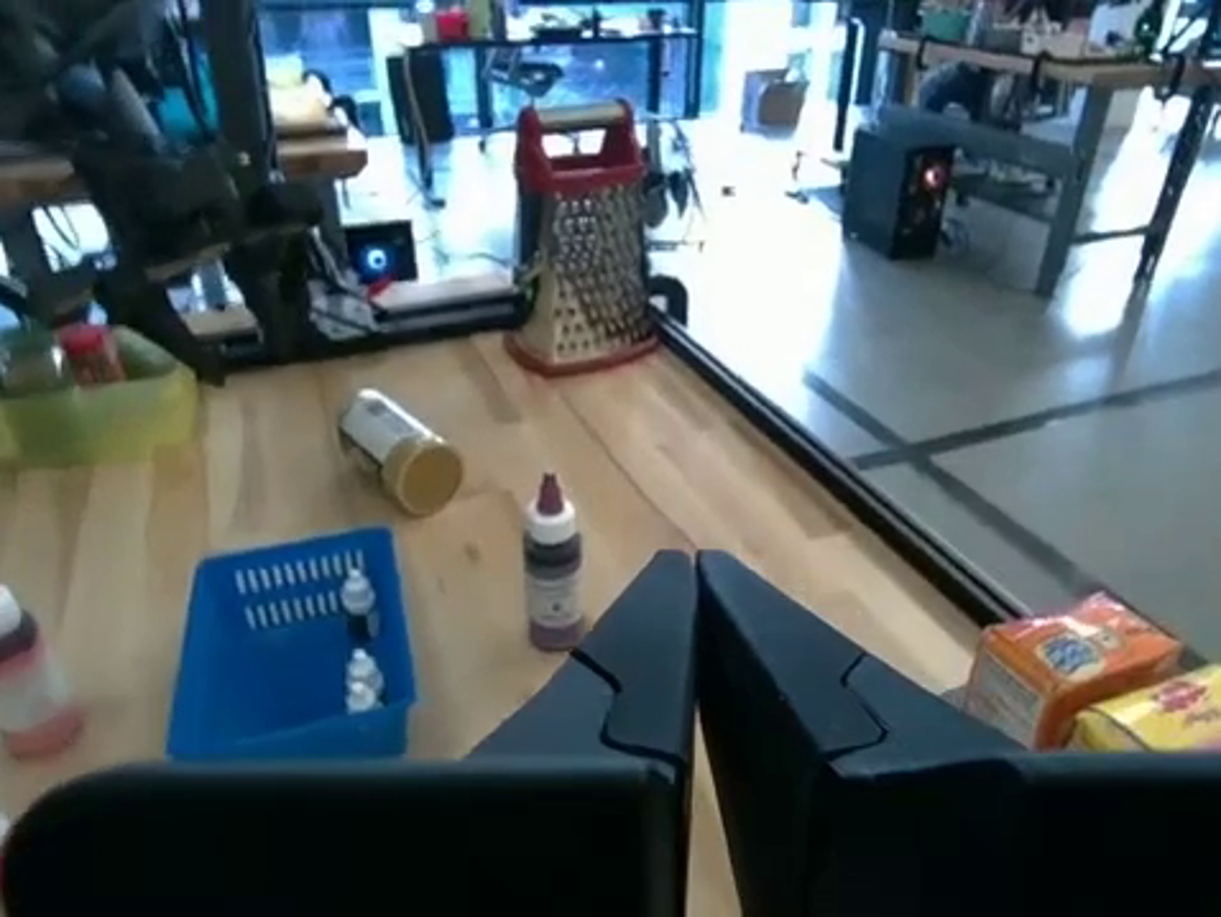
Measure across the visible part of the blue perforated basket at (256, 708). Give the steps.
Physical size ≈ 11.7 cm
Edges: (185, 643), (407, 643)
Size in the image = 407 - 185 = 222 px
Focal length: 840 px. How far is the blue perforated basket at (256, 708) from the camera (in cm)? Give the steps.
Depth = focal length × physical size / size in the image = 840 × 11.7 / 222 = 44.3 cm
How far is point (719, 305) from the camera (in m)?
3.200
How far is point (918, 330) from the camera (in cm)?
300.5
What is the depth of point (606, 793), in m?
0.035
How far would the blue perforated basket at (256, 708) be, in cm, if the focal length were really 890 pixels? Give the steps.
Depth = focal length × physical size / size in the image = 890 × 11.7 / 222 = 46.9 cm
